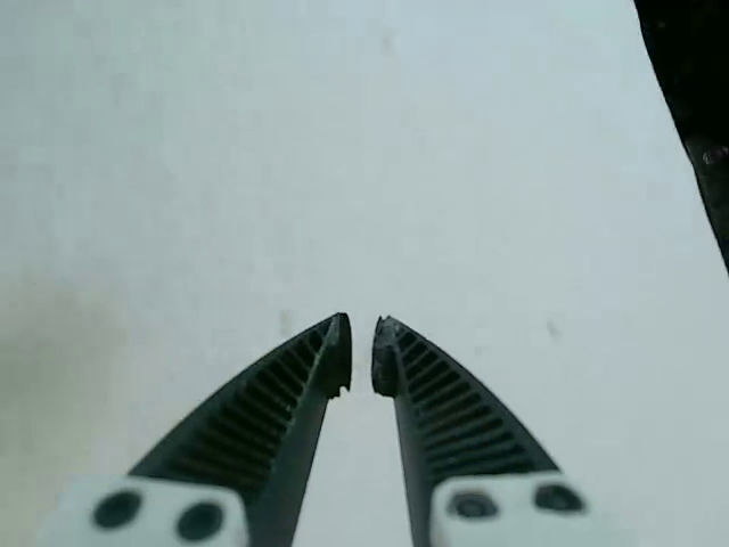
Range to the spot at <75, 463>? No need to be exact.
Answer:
184 mm
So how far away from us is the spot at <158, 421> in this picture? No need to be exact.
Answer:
201 mm
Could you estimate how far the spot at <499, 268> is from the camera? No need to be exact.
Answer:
318 mm
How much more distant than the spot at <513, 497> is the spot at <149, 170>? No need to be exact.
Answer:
162 mm
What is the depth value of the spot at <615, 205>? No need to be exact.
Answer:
378 mm
